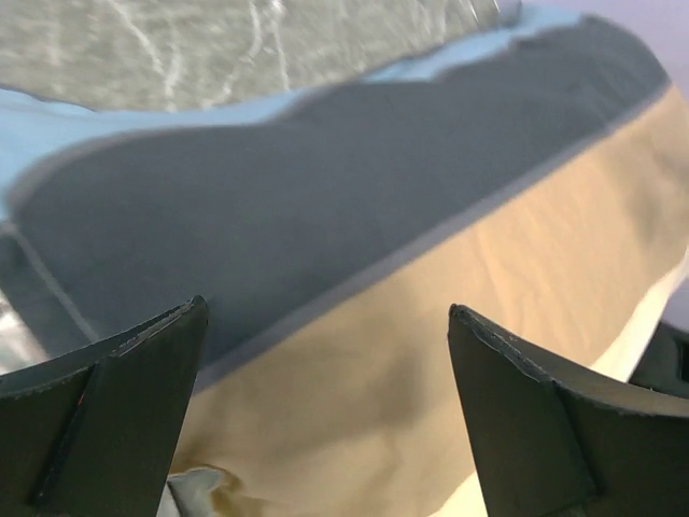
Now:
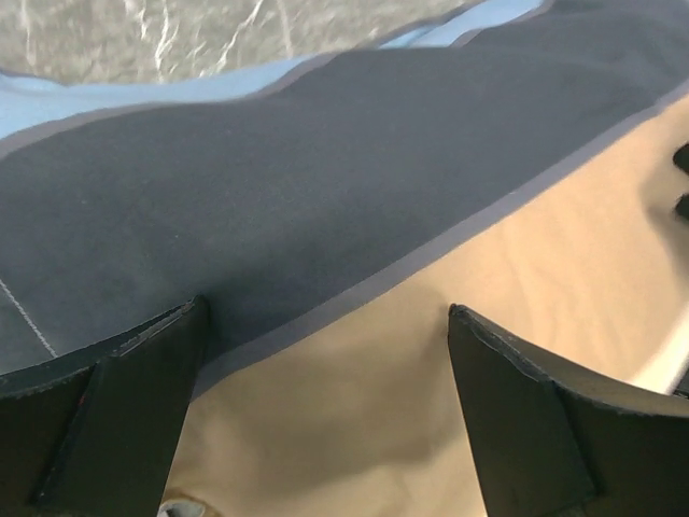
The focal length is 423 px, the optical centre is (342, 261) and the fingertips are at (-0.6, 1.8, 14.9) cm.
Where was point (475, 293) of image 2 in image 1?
[454, 286]
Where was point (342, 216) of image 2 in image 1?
[341, 217]
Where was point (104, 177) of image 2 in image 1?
[145, 185]
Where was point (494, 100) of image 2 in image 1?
[464, 125]
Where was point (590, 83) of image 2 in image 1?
[548, 113]
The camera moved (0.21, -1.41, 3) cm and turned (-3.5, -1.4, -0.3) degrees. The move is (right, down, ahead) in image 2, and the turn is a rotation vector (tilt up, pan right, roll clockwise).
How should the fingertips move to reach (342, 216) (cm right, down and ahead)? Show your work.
Same point in image 1: (341, 217)
Lens distortion: small
Without the rotation = (341, 217) rotated by (3.5, 1.4, 0.3) degrees = (352, 191)
Shift in y = 191 - 216 = -25 px
Pixels from centre = 191 - 261 = -70 px
Depth = (focal length * move down - pixels from centre * move ahead) / shift = (423 * (-1.41) - (-70) * 3) / (-25) = (-596.43 - (-210)) / (-25) = -386.43 / (-25) = 15.5 cm
Right of the camera = (x - centre x) * depth / focal length = (342 - 342) * 15.5 / 423 = 0.0 cm
Down from the camera = (y - centre y) * depth / focal length = (216 - 261) * 15.5 / 423 = -1.6 cm
Offset = (right, down, depth) - fingertips = (0.0, -1.6, 15.5) - (-0.6, 1.8, 14.9) = (0.6, -3.4, 0.6) cm
If I closed now, would that point be between the fingertips? no
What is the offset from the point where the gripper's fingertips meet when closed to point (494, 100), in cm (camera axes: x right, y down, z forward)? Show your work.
Same point in image 1: (464, 125)
Lens distortion: small
Without the rotation = (464, 125) rotated by (3.5, 1.4, 0.3) degrees = (479, 95)
Shift in x = 479 - 494 = -15 px
Pixels from centre = 479 - 342 = 137 px
Depth = (focal length * move right - pixels from centre * move ahead) / shift = (423 * 0.21 - 137 * 3) / (-15) = (88.83 - 411) / (-15) = -322.17 / (-15) = 21.5 cm
Right of the camera = (x - centre x) * depth / focal length = (494 - 342) * 21.5 / 423 = 7.7 cm
Down from the camera = (y - centre y) * depth / focal length = (100 - 261) * 21.5 / 423 = -8.2 cm
Offset = (right, down, depth) - fingertips = (7.7, -8.2, 21.5) - (-0.6, 1.8, 14.9) = (8.3, -10.0, 6.6) cm
If I closed now, would that point be between the fingertips? no
